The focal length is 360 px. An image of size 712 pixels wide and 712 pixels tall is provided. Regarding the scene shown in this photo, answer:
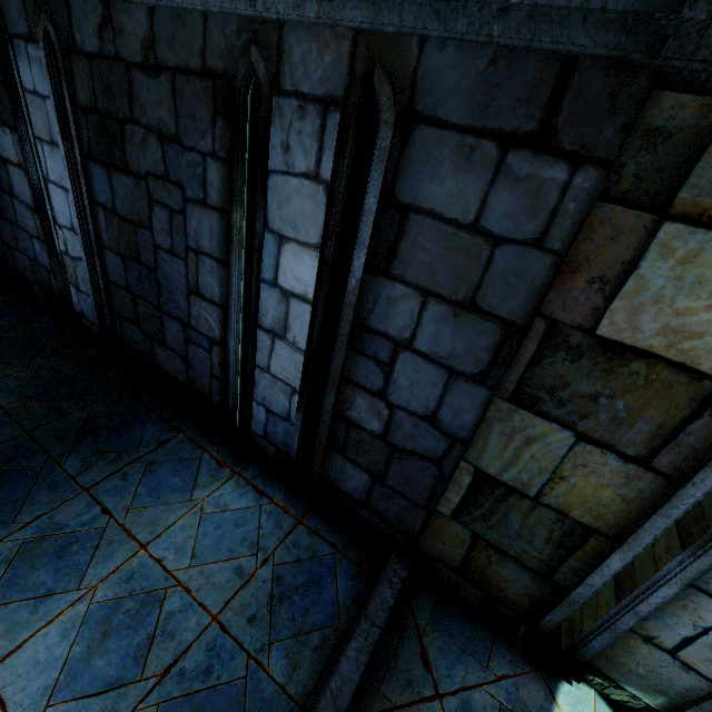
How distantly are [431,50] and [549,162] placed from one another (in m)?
0.87

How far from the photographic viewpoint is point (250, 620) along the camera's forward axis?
2.84 metres

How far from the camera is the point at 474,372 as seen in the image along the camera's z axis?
241 cm

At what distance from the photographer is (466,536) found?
3.03 m

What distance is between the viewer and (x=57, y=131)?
388 cm

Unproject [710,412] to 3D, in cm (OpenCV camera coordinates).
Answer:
(185, 29, 186)

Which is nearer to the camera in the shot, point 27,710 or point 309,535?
point 27,710

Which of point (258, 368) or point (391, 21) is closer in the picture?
point (391, 21)

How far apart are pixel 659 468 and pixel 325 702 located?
8.60ft

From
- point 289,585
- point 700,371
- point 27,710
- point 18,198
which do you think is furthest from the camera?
point 18,198

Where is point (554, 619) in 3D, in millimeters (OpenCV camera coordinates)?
(1569, 2079, 2812)

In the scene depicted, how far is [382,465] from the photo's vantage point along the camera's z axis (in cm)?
320

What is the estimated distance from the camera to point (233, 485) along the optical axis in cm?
381

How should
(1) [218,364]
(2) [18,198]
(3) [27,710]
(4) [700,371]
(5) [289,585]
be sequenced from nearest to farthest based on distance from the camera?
(4) [700,371] < (3) [27,710] < (5) [289,585] < (1) [218,364] < (2) [18,198]

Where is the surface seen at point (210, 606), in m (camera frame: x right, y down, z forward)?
(-1.17, 2.02, 2.86)

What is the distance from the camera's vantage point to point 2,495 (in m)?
3.26

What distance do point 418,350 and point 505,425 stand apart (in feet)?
2.59

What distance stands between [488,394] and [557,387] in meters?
0.41

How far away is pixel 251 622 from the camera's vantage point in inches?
111

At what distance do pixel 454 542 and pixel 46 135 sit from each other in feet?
20.0

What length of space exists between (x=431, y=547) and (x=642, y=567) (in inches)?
61.8

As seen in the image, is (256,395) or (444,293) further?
(256,395)

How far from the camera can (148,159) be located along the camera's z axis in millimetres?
3318
